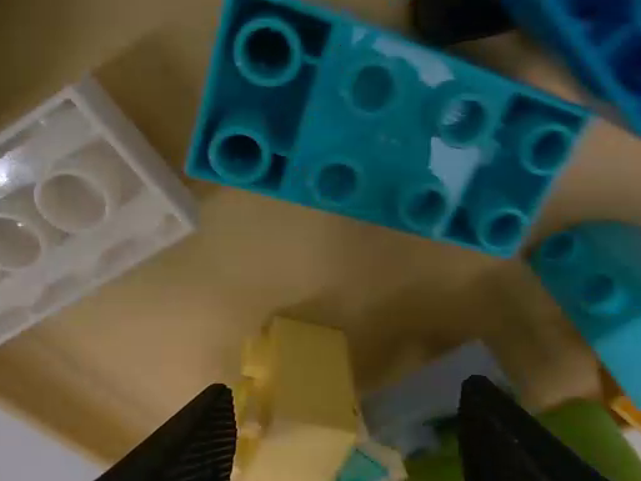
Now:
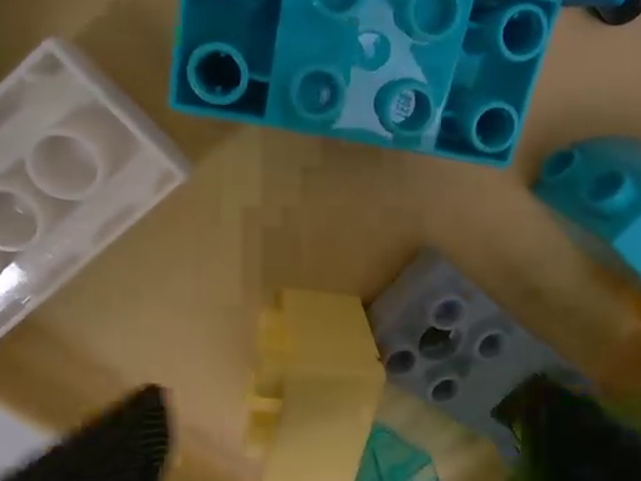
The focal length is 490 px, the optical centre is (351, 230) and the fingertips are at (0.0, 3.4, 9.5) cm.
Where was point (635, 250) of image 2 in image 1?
[611, 354]
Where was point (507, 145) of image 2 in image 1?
[512, 246]
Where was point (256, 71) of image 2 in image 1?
[277, 146]
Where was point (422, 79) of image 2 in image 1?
[441, 180]
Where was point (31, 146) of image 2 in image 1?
[43, 183]
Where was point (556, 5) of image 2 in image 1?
[588, 119]
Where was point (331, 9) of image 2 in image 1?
[361, 108]
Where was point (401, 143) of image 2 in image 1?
[412, 230]
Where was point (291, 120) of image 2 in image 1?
[307, 200]
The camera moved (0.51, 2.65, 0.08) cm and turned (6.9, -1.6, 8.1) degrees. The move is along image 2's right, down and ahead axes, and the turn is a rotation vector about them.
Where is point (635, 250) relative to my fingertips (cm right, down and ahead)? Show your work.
In image 1: (611, 354)
Lens distortion: small
Without the rotation = (611, 354) rotated by (-6.9, 1.6, -8.1) degrees = (658, 380)
Shift in y = 380 - 250 = 130 px
Pixels from centre = 380 - 230 = 150 px
Depth = (focal length * move down - pixels from centre * move ahead) / shift = (490 * 2.65 - 150 * 0.08) / 130 = (1298.5 - 12) / 130 = 1286.5 / 130 = 9.9 cm
Right of the camera = (x - centre x) * depth / focal length = (635 - 351) * 9.9 / 490 = 5.7 cm
Down from the camera = (y - centre y) * depth / focal length = (250 - 230) * 9.9 / 490 = 0.4 cm
Offset = (right, down, depth) - fingertips = (5.7, 0.4, 9.9) - (0.0, 3.4, 9.5) = (5.7, -3.0, 0.4) cm
Would the fingertips close on that exact spot? no
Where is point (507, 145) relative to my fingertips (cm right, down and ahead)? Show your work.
In image 1: (512, 246)
Lens distortion: small
Without the rotation = (512, 246) rotated by (-6.9, 1.6, -8.1) degrees = (534, 281)
Shift in y = 281 - 145 = 136 px
Pixels from centre = 281 - 230 = 51 px
Depth = (focal length * move down - pixels from centre * move ahead) / shift = (490 * 2.65 - 51 * 0.08) / 136 = (1298.5 - 4.08) / 136 = 1294.42 / 136 = 9.5 cm
Right of the camera = (x - centre x) * depth / focal length = (507 - 351) * 9.5 / 490 = 3.0 cm
Down from the camera = (y - centre y) * depth / focal length = (145 - 230) * 9.5 / 490 = -1.6 cm
Offset = (right, down, depth) - fingertips = (3.0, -1.6, 9.5) - (0.0, 3.4, 9.5) = (3.0, -5.0, 0.0) cm
Would the fingertips close on that exact spot? no
